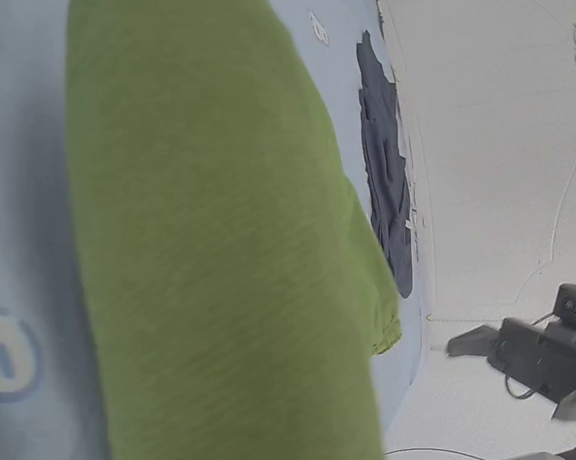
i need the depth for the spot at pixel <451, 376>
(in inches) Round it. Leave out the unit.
28
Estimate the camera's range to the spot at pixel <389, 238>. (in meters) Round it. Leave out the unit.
0.45
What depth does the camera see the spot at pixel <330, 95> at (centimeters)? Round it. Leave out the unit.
35
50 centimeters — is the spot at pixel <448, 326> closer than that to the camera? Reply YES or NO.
NO
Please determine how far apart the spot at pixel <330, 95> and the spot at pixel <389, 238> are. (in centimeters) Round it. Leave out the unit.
21
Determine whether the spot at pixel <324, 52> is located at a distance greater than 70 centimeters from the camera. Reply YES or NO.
NO
